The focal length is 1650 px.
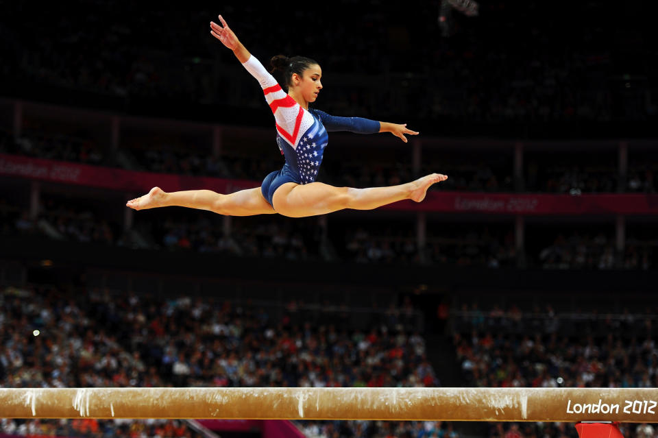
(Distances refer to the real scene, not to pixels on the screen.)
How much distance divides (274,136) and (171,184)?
7486 millimetres

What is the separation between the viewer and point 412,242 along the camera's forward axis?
62094 millimetres

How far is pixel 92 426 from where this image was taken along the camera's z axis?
36844 millimetres

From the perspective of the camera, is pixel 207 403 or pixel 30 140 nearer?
pixel 207 403

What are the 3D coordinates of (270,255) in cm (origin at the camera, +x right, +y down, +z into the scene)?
(-202, 125, 5662)

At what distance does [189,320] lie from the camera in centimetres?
4909

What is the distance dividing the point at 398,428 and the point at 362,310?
50.8 ft

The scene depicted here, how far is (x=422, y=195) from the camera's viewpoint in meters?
12.8

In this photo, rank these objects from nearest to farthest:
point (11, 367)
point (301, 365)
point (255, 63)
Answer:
point (255, 63), point (11, 367), point (301, 365)

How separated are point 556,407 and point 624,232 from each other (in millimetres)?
50746

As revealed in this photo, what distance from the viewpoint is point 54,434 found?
118ft

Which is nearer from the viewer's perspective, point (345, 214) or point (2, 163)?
point (2, 163)

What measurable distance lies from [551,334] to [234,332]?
11100 millimetres

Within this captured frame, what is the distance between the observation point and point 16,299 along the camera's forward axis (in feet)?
147

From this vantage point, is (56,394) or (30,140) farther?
(30,140)

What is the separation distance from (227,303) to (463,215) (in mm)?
13775

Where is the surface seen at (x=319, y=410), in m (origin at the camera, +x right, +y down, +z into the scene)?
(-0.08, 1.54, 13.22)

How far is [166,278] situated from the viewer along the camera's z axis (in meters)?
57.2

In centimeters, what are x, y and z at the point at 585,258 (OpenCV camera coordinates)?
(933, 144, 5984)

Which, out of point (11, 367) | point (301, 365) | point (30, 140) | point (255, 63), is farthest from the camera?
point (30, 140)

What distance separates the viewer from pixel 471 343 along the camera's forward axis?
53.7 metres

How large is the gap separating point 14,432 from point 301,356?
13.5 meters

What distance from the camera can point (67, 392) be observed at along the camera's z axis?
13.5m
